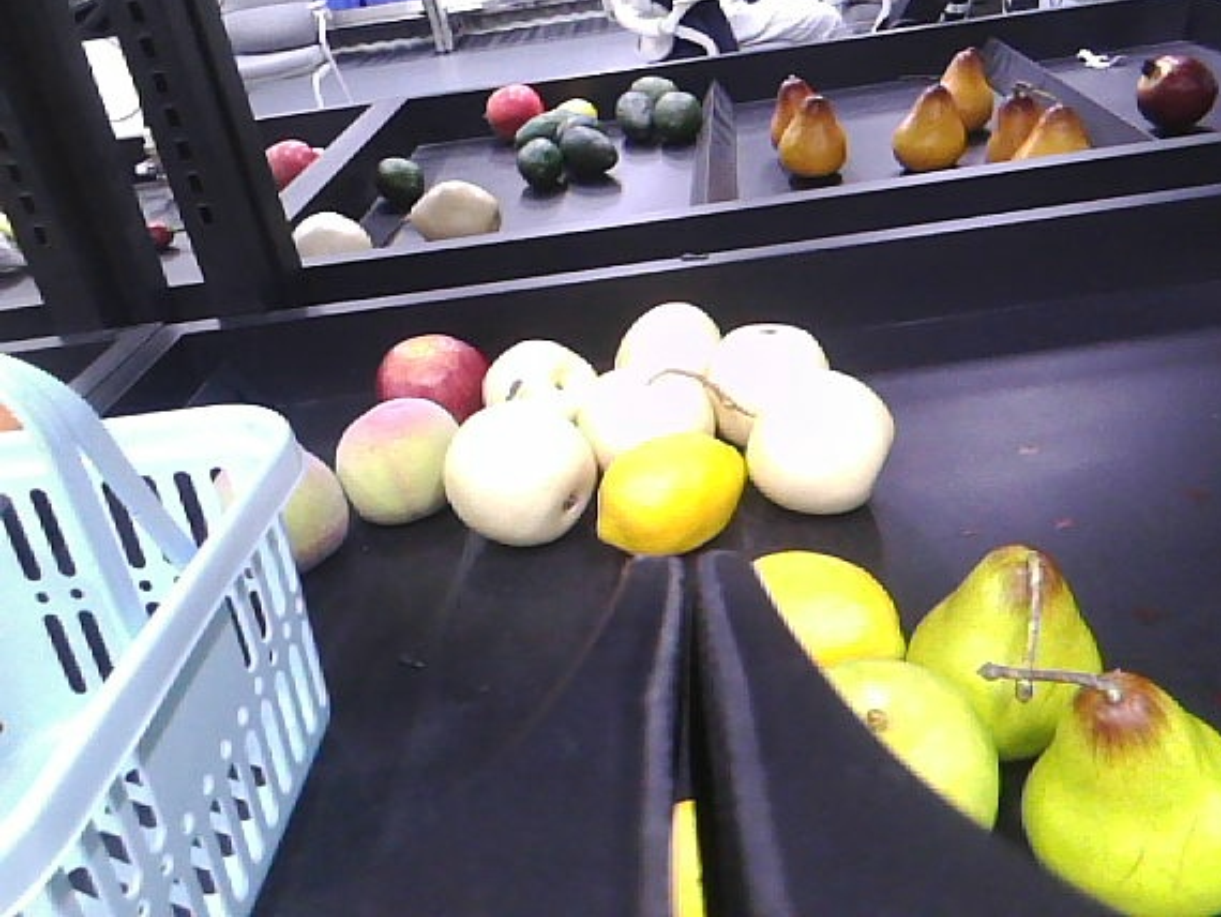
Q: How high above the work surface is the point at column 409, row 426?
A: Approx. 5.9 centimetres
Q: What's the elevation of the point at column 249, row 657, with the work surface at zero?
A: Approx. 9.1 centimetres
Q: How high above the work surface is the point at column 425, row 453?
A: Approx. 4.6 centimetres
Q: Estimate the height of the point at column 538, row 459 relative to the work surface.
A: Approx. 6.1 centimetres
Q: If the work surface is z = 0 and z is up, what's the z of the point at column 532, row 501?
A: Approx. 4.2 centimetres
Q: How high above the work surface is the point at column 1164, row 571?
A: Approx. 0.0 centimetres
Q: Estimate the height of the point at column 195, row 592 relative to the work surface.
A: Approx. 15.7 centimetres
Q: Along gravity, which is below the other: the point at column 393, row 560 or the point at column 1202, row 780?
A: The point at column 393, row 560
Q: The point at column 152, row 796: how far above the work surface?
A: Approx. 11.0 centimetres
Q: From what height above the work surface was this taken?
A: Approx. 35.7 centimetres
